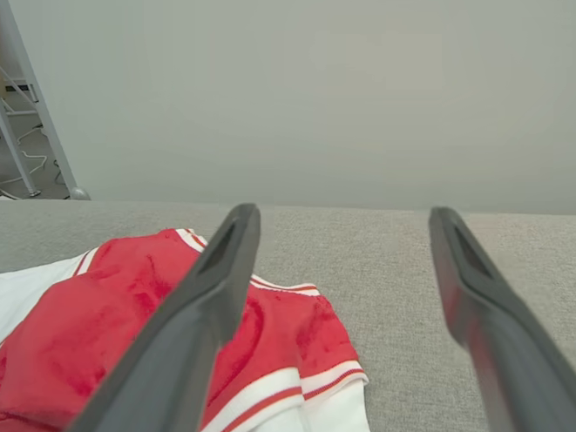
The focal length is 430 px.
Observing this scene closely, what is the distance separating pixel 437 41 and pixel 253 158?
33.9 cm

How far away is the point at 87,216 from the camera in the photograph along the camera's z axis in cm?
51.4

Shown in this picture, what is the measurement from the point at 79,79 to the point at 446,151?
24.54 inches

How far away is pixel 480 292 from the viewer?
78 mm

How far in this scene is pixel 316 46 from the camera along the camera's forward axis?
1.883 ft

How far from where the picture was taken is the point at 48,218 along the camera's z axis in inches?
20.33

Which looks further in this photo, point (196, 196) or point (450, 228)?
point (196, 196)

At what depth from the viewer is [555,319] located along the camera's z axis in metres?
0.28

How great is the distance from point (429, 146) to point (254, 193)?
30.4cm

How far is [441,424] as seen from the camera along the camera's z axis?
229 millimetres

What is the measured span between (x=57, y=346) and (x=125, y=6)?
565mm

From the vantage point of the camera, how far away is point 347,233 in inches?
16.20

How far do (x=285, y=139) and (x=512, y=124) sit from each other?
12.95 inches

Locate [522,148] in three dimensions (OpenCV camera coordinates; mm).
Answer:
(316, -90, 545)

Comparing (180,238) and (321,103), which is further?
(321,103)

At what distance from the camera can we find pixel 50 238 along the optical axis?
465 millimetres

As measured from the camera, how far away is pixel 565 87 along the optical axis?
489mm

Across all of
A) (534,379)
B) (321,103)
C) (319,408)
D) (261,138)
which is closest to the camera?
(534,379)

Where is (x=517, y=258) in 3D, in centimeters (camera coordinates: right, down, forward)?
(19.1, 3.6, 34.5)

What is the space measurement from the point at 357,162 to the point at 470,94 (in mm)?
190

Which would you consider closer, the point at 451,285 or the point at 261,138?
the point at 451,285

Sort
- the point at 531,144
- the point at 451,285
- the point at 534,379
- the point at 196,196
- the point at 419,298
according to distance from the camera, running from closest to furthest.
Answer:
the point at 534,379 → the point at 451,285 → the point at 419,298 → the point at 531,144 → the point at 196,196

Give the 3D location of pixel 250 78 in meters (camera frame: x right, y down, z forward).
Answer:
(-0.056, -0.206, 0.635)
